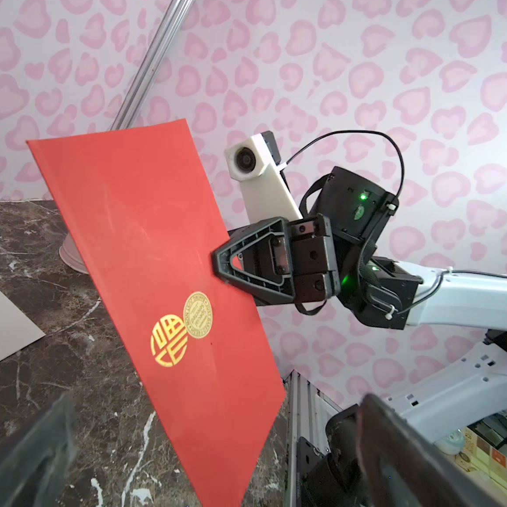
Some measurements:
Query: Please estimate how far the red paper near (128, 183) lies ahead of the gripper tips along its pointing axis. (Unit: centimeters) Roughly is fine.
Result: 9 centimeters
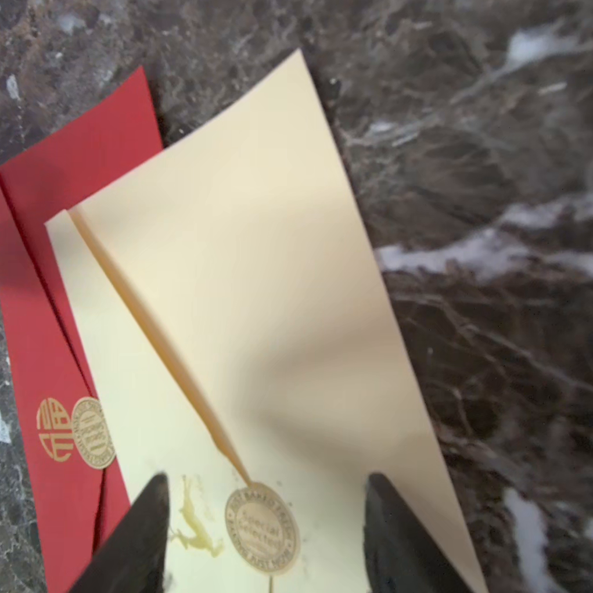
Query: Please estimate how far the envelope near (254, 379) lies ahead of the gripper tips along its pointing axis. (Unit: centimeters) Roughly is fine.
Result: 3 centimeters
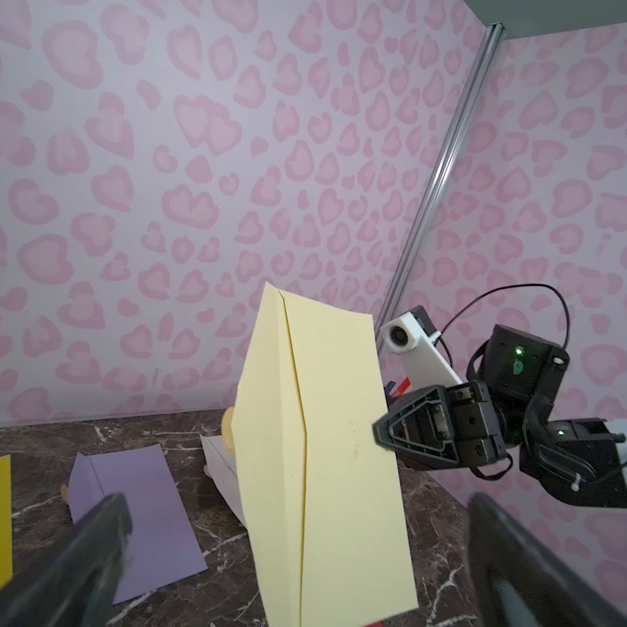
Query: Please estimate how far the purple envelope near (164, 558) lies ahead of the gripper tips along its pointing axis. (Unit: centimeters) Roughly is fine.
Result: 19 centimeters
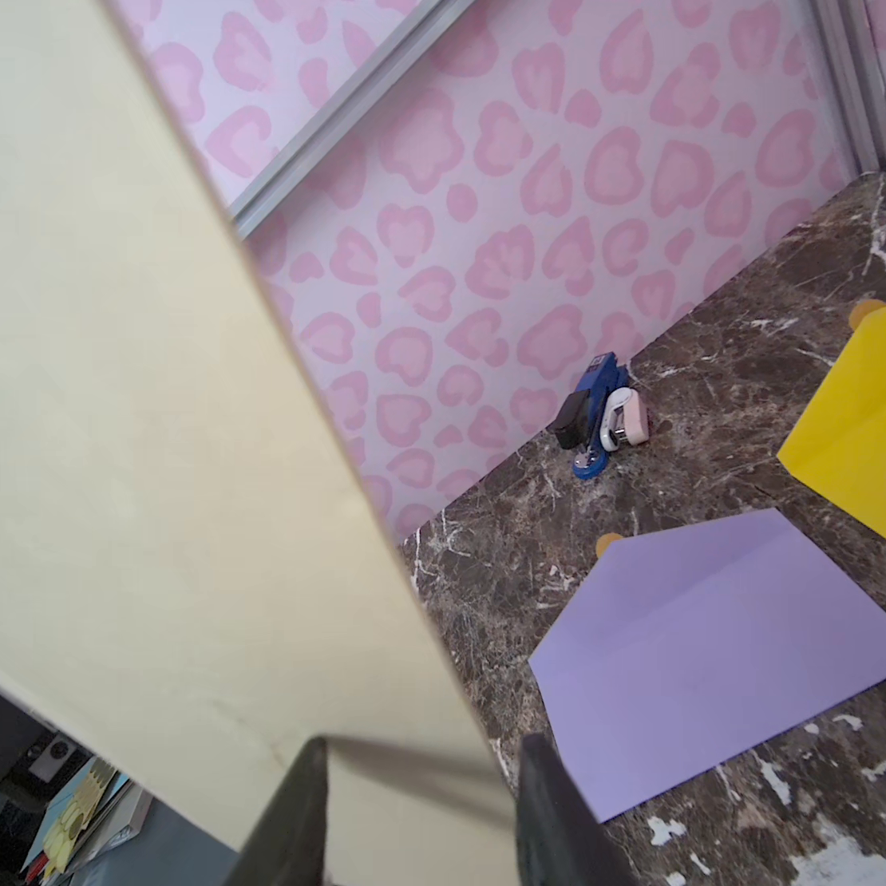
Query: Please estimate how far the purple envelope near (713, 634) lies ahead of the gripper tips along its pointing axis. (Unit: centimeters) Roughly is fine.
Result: 22 centimeters
